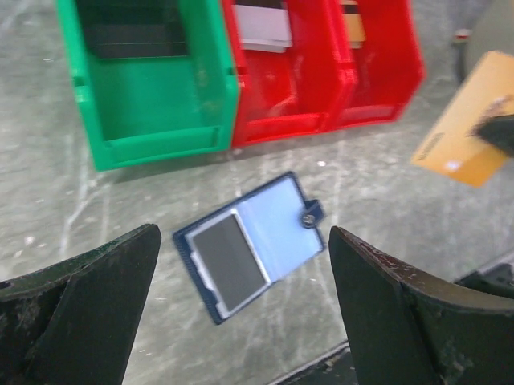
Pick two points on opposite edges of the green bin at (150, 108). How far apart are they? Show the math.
True size ≈ 12.0 cm
Opposite edges: (73, 86), (232, 60)
Size in pixels = √((232 − 73)² + (86 − 60)²) = 161 px
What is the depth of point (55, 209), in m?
0.267
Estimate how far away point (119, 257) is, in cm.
10.7
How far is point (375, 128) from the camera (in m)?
0.433
